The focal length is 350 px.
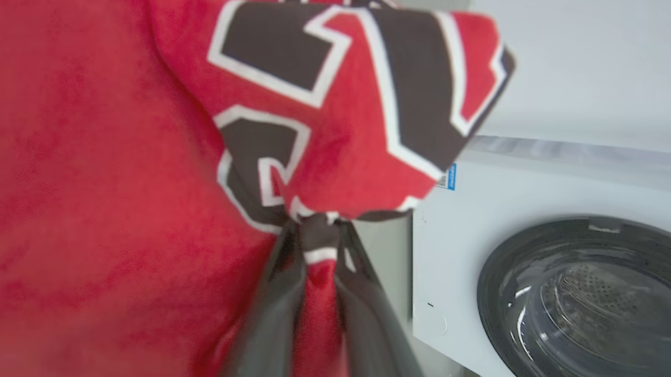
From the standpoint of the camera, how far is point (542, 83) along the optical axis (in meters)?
0.672

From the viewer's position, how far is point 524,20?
57.4cm

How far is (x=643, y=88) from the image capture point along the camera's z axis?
1.913ft

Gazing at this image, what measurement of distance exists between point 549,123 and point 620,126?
0.385 ft

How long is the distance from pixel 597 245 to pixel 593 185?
0.112 m

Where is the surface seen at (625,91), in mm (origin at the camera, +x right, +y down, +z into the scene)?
(479, -161, 605)

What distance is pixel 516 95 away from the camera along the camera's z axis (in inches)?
28.65

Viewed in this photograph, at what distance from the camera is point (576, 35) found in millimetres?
560

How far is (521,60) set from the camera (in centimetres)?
64.7

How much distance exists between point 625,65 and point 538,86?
0.448 ft

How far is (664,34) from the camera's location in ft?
1.632

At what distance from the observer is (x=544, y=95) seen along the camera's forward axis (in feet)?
2.278

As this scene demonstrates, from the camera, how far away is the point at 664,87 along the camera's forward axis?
56.4cm

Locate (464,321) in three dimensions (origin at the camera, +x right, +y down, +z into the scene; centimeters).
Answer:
(29.5, 30.5, 80.8)

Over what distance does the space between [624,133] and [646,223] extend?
0.177 meters

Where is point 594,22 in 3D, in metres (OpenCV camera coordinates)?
(0.373, -0.240, 0.529)
